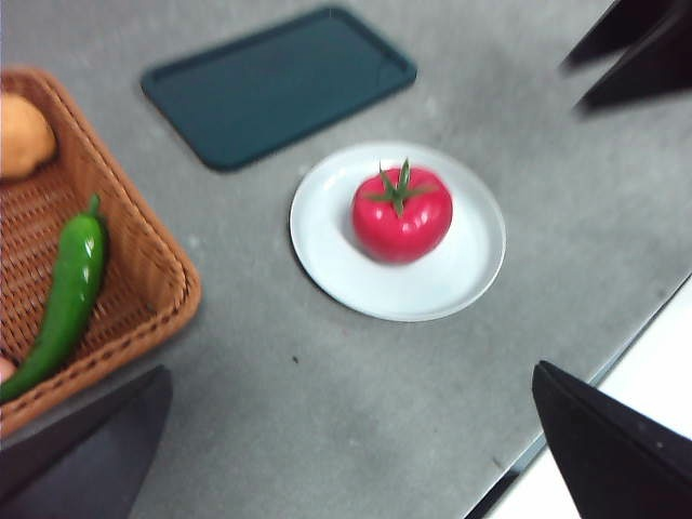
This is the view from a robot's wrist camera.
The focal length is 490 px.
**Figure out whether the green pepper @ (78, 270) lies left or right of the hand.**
Left, I think.

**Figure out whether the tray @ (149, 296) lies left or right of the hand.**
Left, I think.

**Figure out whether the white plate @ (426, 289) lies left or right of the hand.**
Right, I think.

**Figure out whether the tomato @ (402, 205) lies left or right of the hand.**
Right, I think.

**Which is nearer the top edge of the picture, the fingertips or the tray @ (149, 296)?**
The tray @ (149, 296) is closer to the top edge than the fingertips.

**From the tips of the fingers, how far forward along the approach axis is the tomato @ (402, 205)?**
Roughly 0.276 meters ahead of the tips.

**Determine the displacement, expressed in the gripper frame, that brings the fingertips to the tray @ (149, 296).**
In gripper coordinates, the offset from the fingertips to the tray @ (149, 296) is 0.150 meters left, 0.080 meters down and 0.222 meters forward.

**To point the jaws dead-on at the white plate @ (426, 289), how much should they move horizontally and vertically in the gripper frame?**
The gripper should go 0.059 meters right and 0.095 meters down.

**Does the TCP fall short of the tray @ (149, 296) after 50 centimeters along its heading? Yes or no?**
no

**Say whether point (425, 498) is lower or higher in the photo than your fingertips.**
In the photo, point (425, 498) appears lower than the fingertips.

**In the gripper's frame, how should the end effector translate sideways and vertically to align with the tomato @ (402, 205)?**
To center the tomato @ (402, 205) on the tool axis, the gripper moves 0.038 meters right and 0.025 meters down.

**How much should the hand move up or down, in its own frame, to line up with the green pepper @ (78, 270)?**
It's 0.057 meters down.

